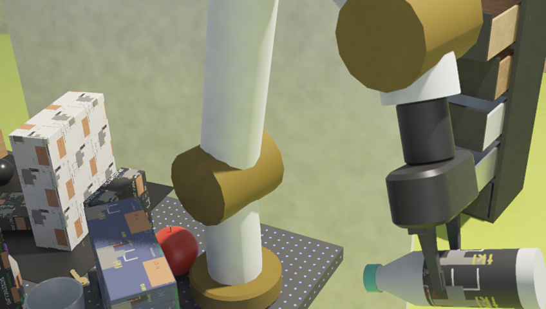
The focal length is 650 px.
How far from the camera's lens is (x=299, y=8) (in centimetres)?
123.1

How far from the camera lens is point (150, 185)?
116.6cm

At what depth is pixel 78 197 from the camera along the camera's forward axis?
1001 mm

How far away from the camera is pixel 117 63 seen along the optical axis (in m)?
1.534

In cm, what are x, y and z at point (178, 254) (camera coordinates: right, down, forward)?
(-13.2, 14.0, 90.1)

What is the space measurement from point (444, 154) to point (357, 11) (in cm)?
15.6

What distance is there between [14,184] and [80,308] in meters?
0.523

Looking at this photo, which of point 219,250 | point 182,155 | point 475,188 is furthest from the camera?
point 219,250

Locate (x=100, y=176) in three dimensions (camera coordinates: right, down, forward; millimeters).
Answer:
(-284, 37, 1062)

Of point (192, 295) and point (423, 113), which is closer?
point (423, 113)

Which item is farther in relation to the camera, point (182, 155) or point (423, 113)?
point (182, 155)

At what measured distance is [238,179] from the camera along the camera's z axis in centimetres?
77.2

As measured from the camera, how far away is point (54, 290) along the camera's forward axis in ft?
2.550

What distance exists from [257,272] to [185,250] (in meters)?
0.109

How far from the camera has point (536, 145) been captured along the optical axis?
8.429 feet

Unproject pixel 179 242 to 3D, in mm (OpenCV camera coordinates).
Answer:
(-132, 123, 906)

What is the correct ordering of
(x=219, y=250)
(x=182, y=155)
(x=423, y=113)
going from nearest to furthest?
(x=423, y=113), (x=182, y=155), (x=219, y=250)

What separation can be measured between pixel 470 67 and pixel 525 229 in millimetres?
593

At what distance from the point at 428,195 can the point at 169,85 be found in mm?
1009

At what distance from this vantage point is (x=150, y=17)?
1.422 meters

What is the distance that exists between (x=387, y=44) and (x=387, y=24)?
0.018 m

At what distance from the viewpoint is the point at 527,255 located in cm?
58.5
